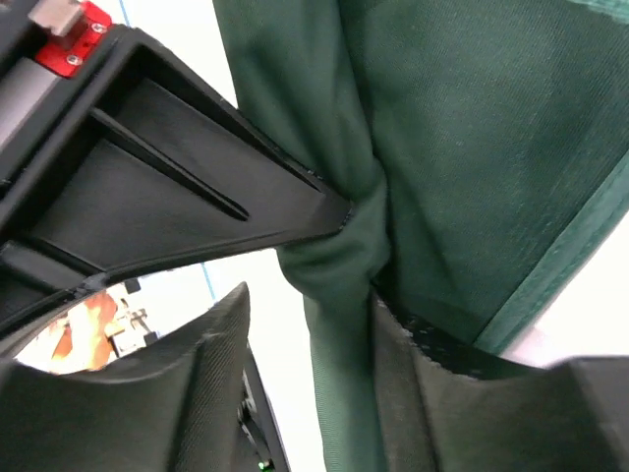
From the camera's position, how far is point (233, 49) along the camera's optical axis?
0.114 m

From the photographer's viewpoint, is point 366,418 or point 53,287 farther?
point 366,418

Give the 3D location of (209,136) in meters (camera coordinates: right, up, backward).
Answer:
(-0.030, 0.030, -0.113)

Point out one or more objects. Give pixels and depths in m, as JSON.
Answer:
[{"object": "napkin", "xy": [472, 147], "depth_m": 0.100}]

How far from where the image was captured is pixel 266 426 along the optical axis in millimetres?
311

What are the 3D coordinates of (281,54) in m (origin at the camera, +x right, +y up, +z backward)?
(-0.009, 0.052, -0.110)

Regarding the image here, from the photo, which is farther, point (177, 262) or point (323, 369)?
point (323, 369)

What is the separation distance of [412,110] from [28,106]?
97 millimetres

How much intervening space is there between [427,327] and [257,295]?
0.567ft

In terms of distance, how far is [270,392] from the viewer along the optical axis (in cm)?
30.4

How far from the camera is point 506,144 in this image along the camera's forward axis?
0.304 ft

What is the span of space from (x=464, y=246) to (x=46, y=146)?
0.110 metres

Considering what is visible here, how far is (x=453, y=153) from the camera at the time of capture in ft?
0.344

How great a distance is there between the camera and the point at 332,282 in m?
0.126

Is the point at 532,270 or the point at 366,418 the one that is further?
the point at 366,418

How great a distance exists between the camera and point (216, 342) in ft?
0.317

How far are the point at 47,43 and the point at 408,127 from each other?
0.094m

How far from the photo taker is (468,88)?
0.096 m
